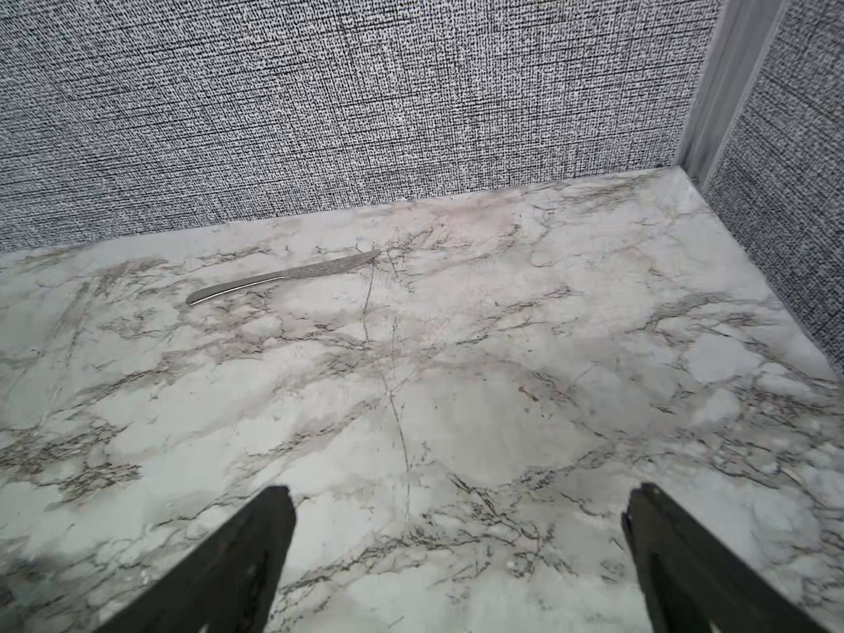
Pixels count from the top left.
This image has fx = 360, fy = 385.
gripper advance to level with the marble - 208 millimetres
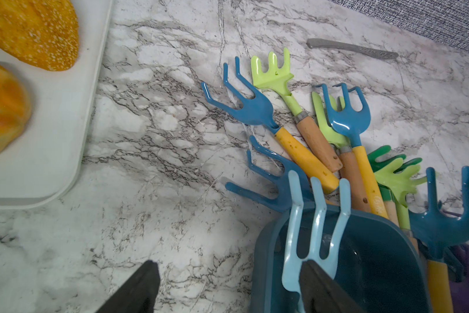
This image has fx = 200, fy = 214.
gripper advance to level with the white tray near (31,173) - 98 millimetres
